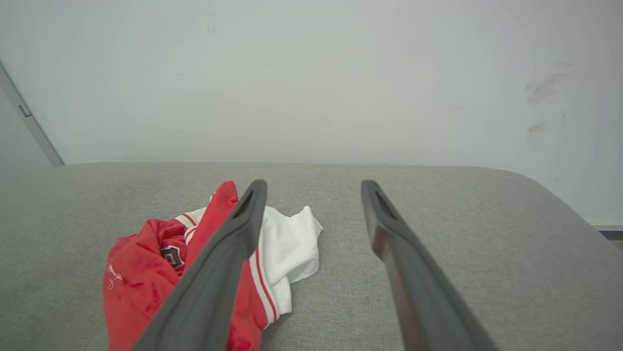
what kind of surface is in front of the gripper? It's a plain grey, finely textured flat surface up against a pale wall.
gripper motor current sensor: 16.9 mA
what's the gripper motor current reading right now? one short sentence The gripper motor current reads 16.9 mA.
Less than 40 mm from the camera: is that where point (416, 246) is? no
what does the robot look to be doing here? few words Probably picking up or folding clothing
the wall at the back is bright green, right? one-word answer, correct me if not White
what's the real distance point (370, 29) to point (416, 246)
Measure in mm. 529 mm
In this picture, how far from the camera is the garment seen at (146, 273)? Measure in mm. 192 mm
